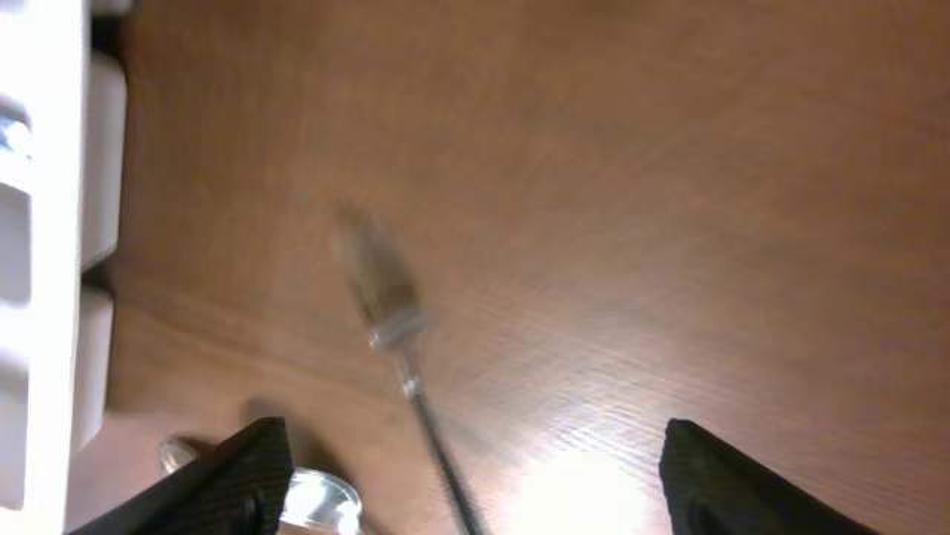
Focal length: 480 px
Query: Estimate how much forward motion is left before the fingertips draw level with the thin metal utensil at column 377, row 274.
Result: 112 mm.
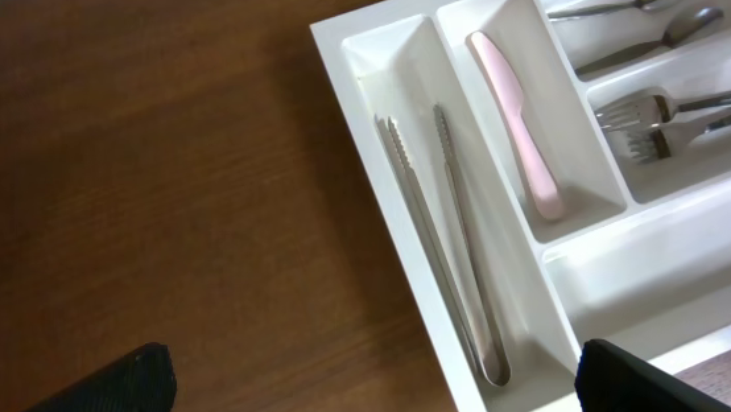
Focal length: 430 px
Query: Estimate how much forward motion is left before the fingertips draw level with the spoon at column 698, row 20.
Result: 343 mm.
